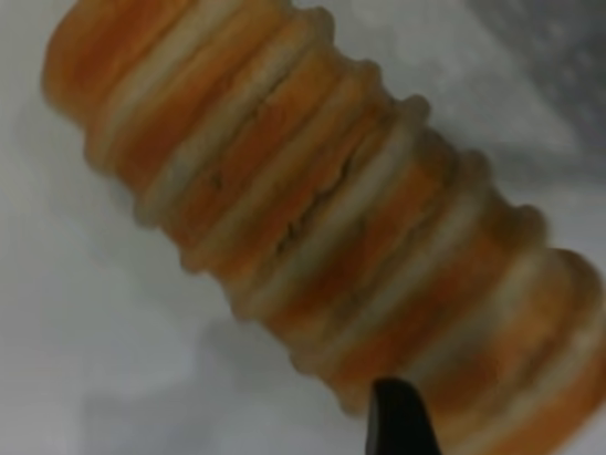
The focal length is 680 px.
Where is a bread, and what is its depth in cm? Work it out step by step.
Pixel: (319, 231)
Endpoints: (237, 315), (427, 106)
Span in the image = √((427 − 237)² + (315 − 106)²) = 282 px
True span ≈ 6.7 cm
Depth = focal length × true span ÷ span in the image = 680 × 6.7 ÷ 282 = 16.2 cm
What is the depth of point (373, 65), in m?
0.16
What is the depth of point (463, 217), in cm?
14.8
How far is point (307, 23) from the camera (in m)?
0.15
